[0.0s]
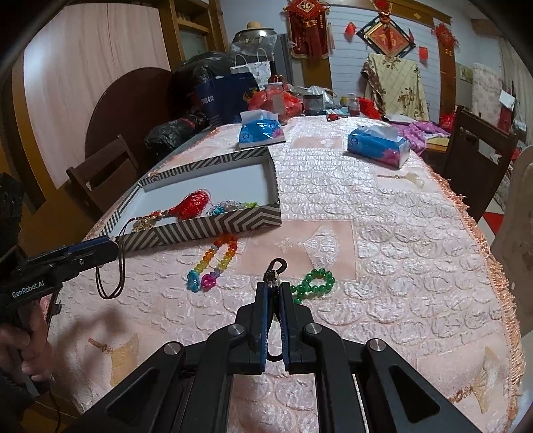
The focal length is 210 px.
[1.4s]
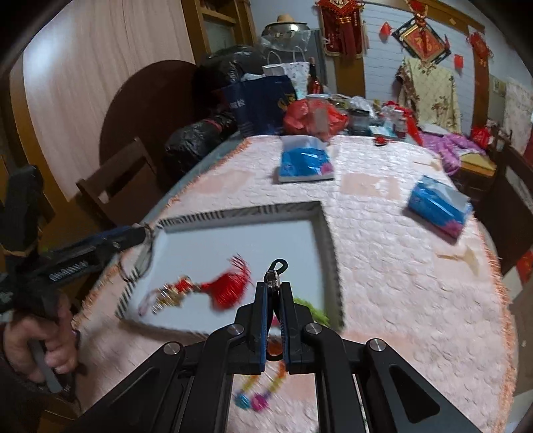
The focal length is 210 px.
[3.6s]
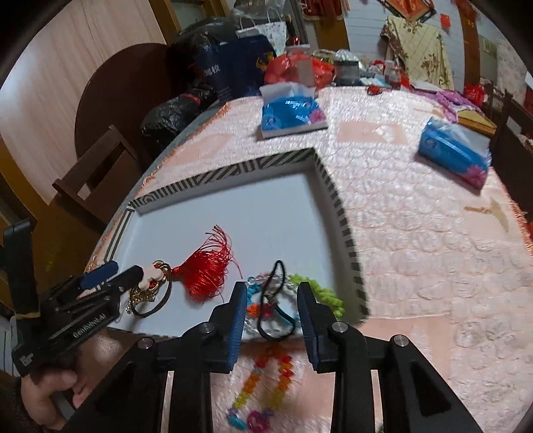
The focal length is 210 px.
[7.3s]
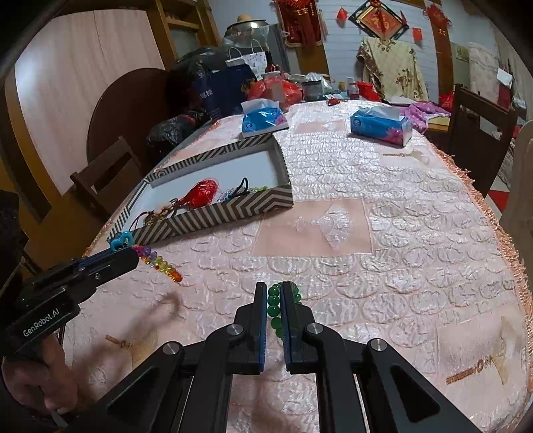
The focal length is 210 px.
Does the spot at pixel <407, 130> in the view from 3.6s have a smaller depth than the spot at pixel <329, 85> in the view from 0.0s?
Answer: yes
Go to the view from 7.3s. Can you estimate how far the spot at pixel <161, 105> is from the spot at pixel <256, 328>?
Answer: 1.576 metres
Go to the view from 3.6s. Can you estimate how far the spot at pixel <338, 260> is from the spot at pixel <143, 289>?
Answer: 0.225 metres
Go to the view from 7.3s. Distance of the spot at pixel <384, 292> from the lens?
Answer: 0.163 metres
